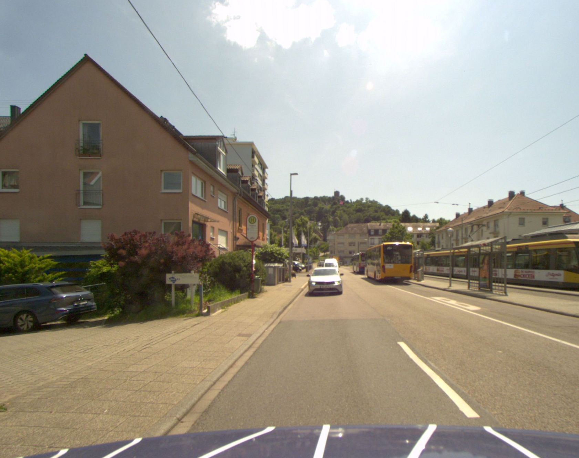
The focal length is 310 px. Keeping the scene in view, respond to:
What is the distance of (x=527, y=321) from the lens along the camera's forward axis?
296 inches

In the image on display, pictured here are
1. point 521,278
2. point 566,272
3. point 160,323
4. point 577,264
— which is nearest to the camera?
point 160,323

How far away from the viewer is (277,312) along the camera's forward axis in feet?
34.7

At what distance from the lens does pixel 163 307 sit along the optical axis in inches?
415

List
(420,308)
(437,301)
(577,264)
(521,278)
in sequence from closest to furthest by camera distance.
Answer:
(420,308), (437,301), (577,264), (521,278)

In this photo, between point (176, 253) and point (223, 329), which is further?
point (176, 253)

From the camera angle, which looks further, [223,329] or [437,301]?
[437,301]

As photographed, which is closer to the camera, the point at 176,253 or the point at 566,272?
the point at 176,253

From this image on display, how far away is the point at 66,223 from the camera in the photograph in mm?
19210

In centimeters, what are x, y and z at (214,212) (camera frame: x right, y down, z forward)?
(-488, -103, 2225)

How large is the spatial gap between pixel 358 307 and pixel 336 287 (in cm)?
479

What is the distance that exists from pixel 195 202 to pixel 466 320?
15.8 metres

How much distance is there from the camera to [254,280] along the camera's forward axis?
13864mm

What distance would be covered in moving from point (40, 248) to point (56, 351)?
49.0 ft

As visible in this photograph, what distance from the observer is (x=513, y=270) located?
20.0 metres

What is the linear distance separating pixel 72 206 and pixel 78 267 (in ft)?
11.2

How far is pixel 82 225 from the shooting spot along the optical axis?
63.0ft

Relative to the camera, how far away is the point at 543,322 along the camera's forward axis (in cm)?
741

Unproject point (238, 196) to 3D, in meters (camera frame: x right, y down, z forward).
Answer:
(-3.93, -2.43, 26.45)

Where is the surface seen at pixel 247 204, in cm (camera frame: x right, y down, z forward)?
(-371, -217, 3065)

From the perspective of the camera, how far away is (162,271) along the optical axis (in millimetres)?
10007

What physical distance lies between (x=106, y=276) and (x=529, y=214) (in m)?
60.0

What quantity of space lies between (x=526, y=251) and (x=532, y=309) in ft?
53.0
